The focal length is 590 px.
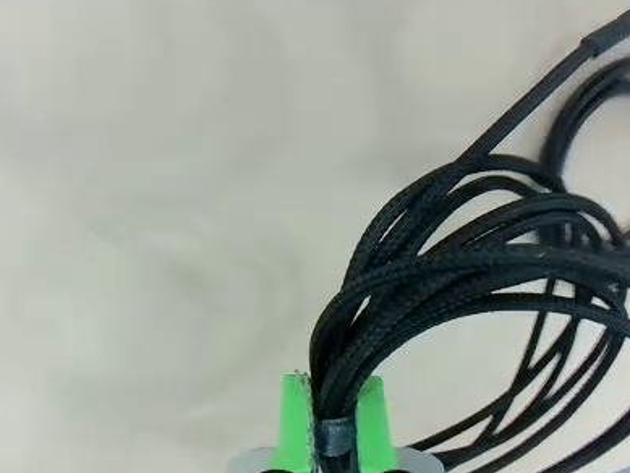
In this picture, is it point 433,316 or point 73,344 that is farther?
point 73,344

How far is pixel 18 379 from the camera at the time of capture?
28.3cm

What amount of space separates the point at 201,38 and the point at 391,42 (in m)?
0.089

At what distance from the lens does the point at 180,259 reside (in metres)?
0.283

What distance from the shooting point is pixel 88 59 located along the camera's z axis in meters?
0.241

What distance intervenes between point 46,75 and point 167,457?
22.2 cm

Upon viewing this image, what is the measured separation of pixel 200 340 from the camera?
0.301 m

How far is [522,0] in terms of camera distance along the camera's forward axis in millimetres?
277

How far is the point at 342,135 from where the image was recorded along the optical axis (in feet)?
0.923

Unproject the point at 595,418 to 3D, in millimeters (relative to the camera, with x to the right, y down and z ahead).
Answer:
(218, 138, 402)

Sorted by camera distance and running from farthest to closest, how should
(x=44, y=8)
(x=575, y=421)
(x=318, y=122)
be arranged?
(x=575, y=421)
(x=318, y=122)
(x=44, y=8)

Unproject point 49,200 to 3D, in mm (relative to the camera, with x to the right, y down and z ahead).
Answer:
(-125, -19, 258)

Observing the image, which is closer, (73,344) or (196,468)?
(73,344)

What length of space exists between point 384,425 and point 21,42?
0.731 feet

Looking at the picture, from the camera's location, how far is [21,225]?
0.258m

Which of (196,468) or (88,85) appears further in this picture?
(196,468)

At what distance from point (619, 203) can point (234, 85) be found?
24.5 centimetres

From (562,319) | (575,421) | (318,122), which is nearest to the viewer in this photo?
(318,122)

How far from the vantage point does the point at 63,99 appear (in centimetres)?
24.4

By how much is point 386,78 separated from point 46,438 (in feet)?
0.883

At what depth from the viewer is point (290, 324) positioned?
0.310m

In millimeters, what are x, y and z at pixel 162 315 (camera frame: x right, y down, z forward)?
(-78, 40, 291)

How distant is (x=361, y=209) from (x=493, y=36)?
0.113 m
